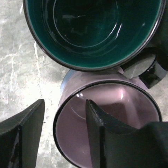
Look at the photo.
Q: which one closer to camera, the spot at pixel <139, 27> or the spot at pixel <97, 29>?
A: the spot at pixel <139, 27>
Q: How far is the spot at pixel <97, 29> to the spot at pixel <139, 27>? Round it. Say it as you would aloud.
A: seven centimetres
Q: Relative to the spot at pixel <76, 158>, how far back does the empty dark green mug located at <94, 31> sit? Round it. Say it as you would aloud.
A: four centimetres
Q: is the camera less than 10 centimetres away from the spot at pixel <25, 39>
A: no
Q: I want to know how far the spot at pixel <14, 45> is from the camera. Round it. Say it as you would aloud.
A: nineteen centimetres
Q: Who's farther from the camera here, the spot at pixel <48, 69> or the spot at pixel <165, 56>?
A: the spot at pixel <48, 69>
